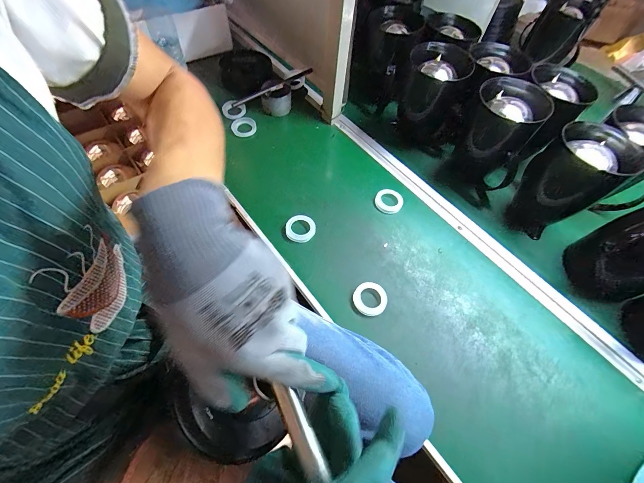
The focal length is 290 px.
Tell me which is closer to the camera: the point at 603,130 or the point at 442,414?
the point at 442,414

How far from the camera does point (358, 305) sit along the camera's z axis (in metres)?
0.50

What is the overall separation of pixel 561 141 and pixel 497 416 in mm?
464

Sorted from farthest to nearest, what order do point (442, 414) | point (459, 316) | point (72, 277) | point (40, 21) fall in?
point (459, 316), point (442, 414), point (72, 277), point (40, 21)

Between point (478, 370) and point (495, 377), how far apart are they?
0.03 metres

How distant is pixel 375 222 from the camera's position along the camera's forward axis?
0.60 m

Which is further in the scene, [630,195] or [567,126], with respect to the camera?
[630,195]

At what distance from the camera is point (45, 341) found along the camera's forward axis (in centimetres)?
21.7

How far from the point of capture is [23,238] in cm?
18.4

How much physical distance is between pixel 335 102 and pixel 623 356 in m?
0.75

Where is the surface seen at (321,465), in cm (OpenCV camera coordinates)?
(-0.1, 16.1, 20.7)

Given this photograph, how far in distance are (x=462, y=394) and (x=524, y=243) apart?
14.22 inches

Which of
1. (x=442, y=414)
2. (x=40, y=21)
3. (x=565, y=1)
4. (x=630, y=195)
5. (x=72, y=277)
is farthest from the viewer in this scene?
(x=565, y=1)

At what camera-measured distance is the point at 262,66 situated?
74.8 centimetres

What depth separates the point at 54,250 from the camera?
0.666 feet

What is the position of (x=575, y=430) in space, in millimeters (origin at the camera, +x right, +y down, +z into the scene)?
(380, 284, 432)

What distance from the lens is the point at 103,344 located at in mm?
267

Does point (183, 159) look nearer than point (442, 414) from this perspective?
Yes

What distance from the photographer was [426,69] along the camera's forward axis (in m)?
0.59

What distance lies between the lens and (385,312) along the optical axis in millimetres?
502

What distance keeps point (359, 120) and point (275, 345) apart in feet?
2.50

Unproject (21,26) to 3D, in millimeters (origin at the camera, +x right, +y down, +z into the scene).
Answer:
(-182, -130, 175)

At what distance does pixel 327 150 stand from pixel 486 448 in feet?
2.12
